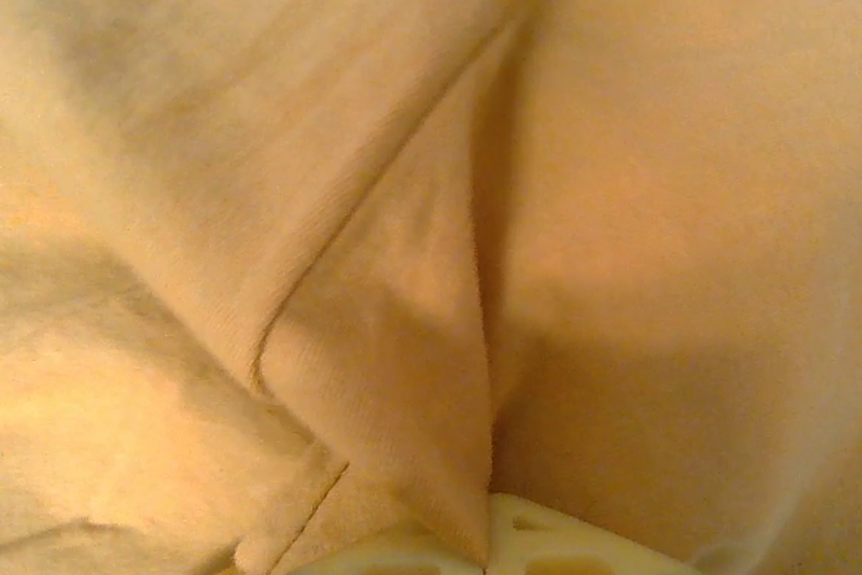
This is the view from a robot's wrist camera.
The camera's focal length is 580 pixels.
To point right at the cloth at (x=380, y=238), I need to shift two centimetres to the left and four centimetres up.
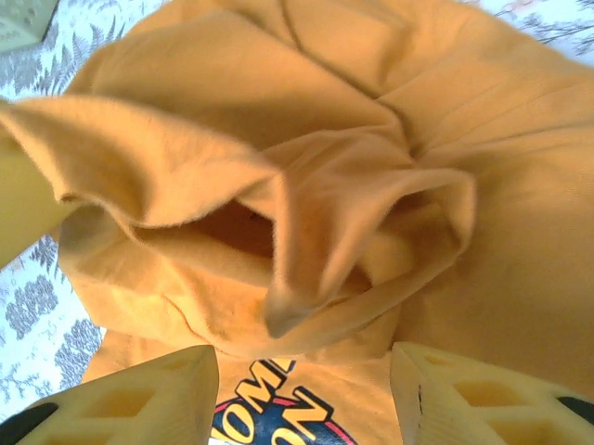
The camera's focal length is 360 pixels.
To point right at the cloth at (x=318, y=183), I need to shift zero centimetres to the right and four centimetres up.
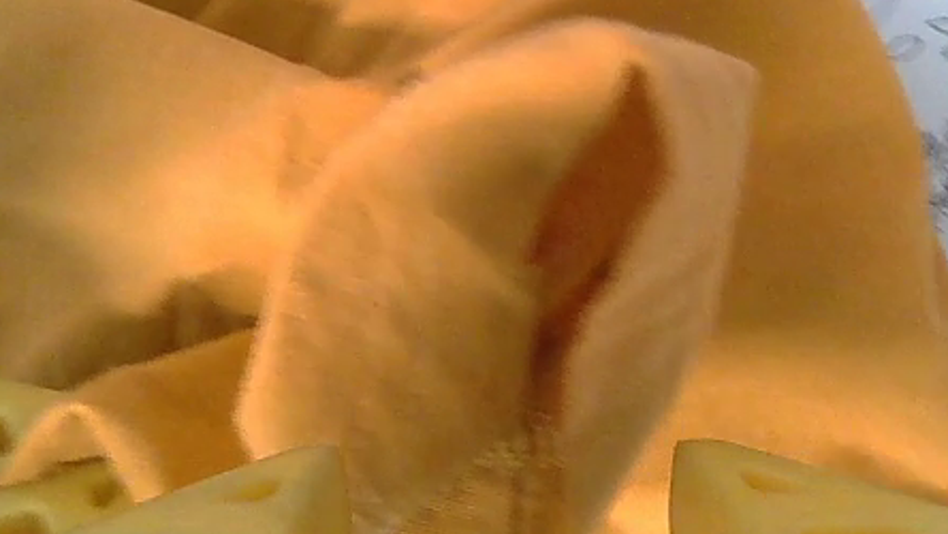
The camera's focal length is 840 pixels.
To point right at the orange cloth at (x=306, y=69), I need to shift three centimetres to the left and three centimetres up.
